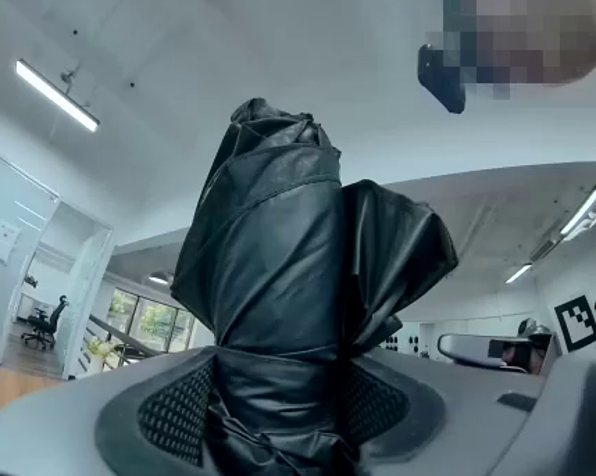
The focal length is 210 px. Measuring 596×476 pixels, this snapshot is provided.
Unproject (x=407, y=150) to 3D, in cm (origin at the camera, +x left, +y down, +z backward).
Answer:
(-53.9, -41.9, -94.4)

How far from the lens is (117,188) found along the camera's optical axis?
1719 millimetres

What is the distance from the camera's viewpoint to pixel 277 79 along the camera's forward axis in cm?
131.7

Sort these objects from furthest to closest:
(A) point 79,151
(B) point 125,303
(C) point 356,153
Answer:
1. (B) point 125,303
2. (A) point 79,151
3. (C) point 356,153

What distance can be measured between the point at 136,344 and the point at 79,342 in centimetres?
93.3

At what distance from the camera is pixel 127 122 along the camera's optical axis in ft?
4.750

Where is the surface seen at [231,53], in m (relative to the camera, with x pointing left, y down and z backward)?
(0.408, -1.298, -1.127)

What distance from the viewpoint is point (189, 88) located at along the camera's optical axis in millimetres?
1328

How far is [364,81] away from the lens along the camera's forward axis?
1262 millimetres

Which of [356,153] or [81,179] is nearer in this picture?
[356,153]

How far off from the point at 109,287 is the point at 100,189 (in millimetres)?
2081

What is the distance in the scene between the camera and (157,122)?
61.00 inches

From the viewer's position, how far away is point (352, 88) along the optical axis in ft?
4.262

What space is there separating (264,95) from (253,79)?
14.5 centimetres

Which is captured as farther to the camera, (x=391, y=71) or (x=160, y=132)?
(x=160, y=132)

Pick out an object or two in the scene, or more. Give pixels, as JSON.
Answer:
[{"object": "umbrella", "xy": [300, 312]}]

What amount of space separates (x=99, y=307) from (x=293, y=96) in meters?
4.024

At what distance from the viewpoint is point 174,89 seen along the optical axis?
131.8cm
